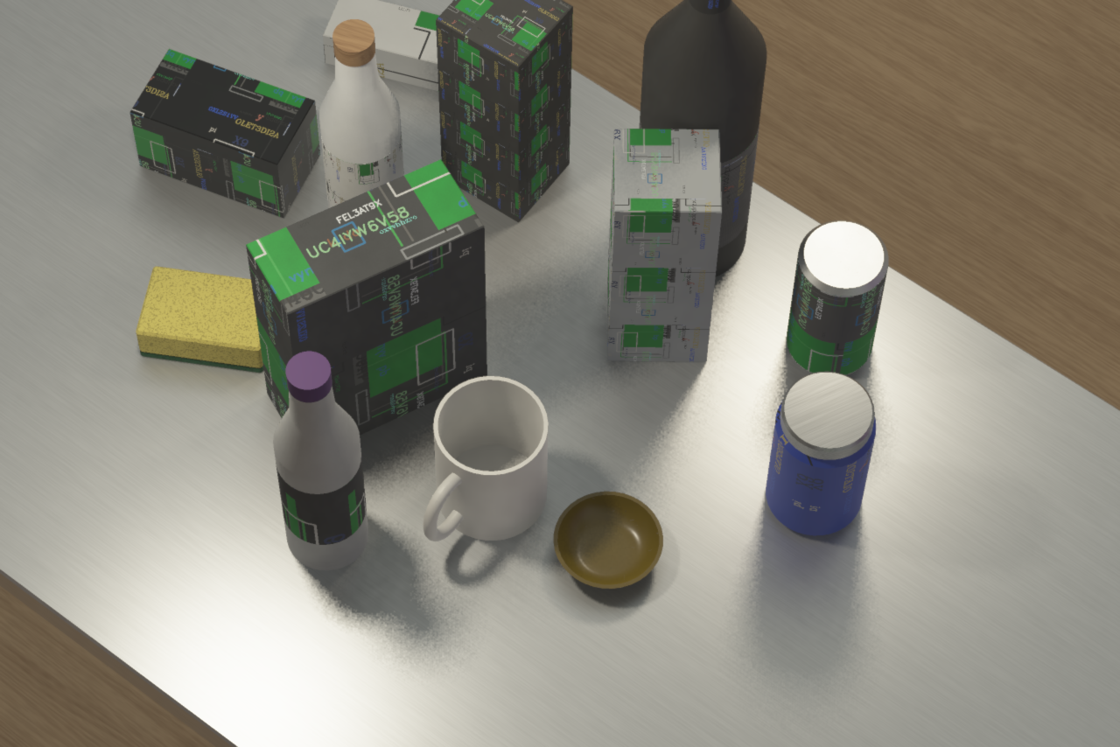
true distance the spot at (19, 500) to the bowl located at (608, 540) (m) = 0.43
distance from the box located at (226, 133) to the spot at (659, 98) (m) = 0.36
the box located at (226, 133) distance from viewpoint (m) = 2.28
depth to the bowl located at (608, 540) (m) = 2.18
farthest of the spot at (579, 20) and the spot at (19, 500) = spot at (579, 20)
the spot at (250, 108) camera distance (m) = 2.29
